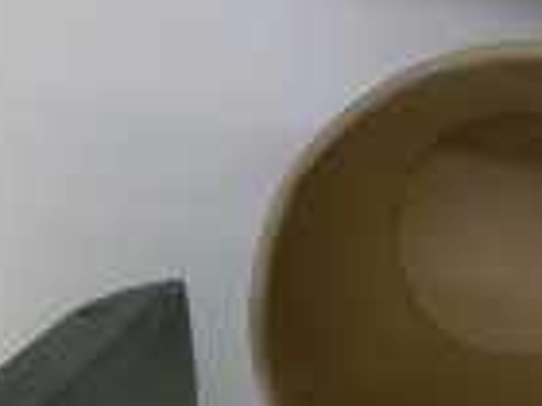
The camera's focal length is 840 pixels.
In this picture, how far from the camera is the surface at (44, 272) in metres?
Answer:
Around 0.207 meters
In this picture, how far from the camera is the surface at (412, 353) in metres?
Answer:
Around 0.165 meters
In this picture, how far from the camera is the surface at (524, 330) in metres?
Answer:
Around 0.176 meters
In this picture, how far from the camera is the surface at (191, 79) in metres?
Answer:
Around 0.193 meters
In this picture, how far from the camera is the surface at (373, 183) in metres?
Answer:
Around 0.150 meters
In this picture, how far from the camera is the surface at (373, 253) in metres?
Answer:
Around 0.167 meters
What's the depth to the surface at (389, 222) in metres?
Answer:
Around 0.176 meters
